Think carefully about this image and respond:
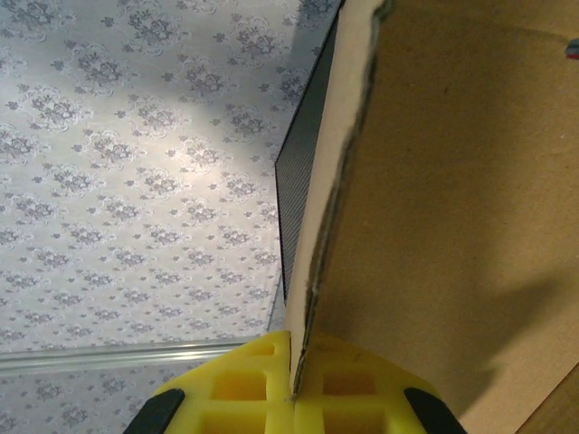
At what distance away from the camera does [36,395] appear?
2.487ft

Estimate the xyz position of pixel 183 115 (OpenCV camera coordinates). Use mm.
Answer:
(-154, -146, 504)

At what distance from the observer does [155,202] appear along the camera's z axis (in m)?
0.592

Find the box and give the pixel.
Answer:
(453,226)

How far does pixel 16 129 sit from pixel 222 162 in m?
0.280

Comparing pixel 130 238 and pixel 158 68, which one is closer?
pixel 158 68

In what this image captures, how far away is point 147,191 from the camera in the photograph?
1.887 ft

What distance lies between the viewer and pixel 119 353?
32.77 inches

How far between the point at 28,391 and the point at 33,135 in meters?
0.604

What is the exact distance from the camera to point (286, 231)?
40.3 centimetres

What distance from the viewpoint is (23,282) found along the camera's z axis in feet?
2.151

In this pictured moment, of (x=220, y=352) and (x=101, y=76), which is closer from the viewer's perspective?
(x=101, y=76)

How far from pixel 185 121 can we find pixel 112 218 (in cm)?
22.4

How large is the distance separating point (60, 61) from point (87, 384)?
0.695m

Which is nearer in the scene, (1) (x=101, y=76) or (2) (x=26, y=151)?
(1) (x=101, y=76)

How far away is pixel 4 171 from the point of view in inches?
20.13

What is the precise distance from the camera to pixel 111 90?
46.6cm

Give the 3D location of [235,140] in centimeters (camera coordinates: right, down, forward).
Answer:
(-8.5, -11.8, 54.3)
